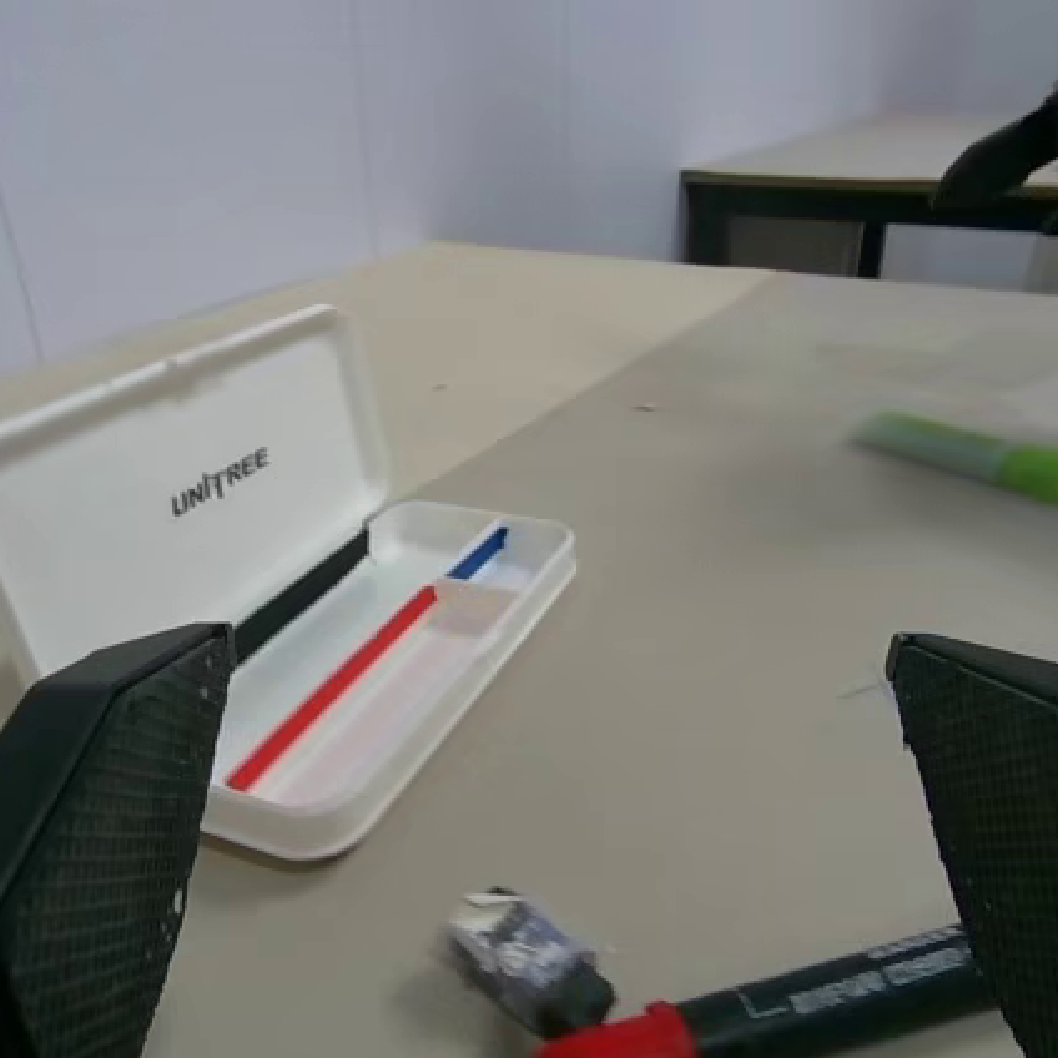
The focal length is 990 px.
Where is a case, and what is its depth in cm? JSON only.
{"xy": [210, 485], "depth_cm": 30.2}
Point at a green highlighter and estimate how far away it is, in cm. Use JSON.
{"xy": [1041, 472], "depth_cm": 43.1}
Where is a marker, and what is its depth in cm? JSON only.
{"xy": [672, 1054], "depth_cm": 18.7}
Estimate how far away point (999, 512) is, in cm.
42.2
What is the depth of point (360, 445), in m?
0.369
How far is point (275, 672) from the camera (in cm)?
32.4
